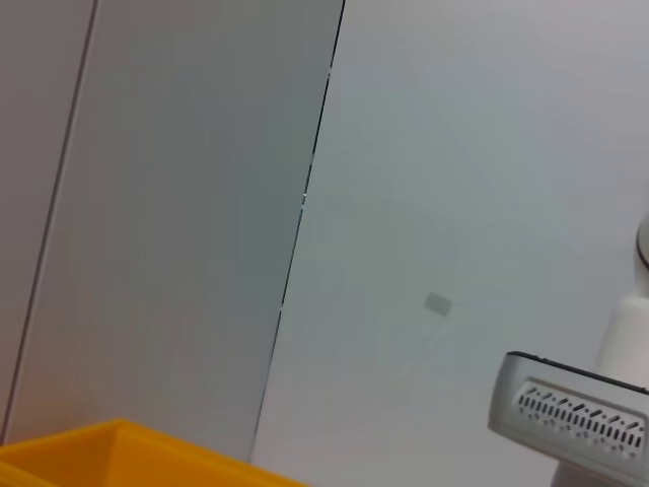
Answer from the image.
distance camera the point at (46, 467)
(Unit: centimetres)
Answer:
43.9 centimetres.
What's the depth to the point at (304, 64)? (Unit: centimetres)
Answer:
72.4 centimetres.
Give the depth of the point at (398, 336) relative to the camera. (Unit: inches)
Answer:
29.0 inches.
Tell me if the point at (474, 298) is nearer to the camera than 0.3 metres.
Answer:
No.
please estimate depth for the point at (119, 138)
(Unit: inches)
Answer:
19.0 inches.
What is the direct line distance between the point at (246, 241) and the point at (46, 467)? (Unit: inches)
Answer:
12.2 inches.
